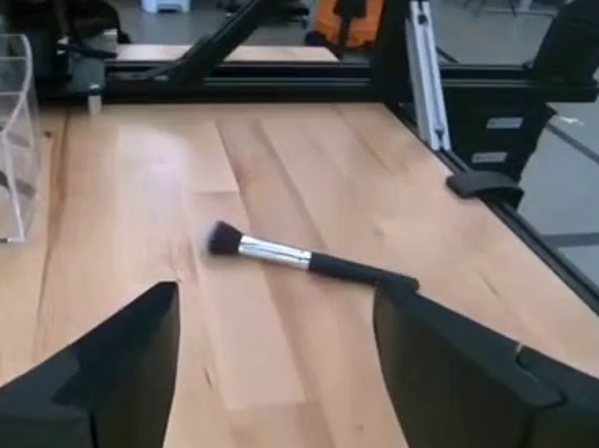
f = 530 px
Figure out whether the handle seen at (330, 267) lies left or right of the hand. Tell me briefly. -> Looks like right.
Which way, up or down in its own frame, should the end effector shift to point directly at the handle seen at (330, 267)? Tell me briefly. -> It's down.
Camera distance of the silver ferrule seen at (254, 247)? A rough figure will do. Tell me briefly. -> The camera is 34cm from the silver ferrule seen at (254, 247).
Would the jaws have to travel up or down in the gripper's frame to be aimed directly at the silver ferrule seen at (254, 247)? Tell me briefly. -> Shift down.
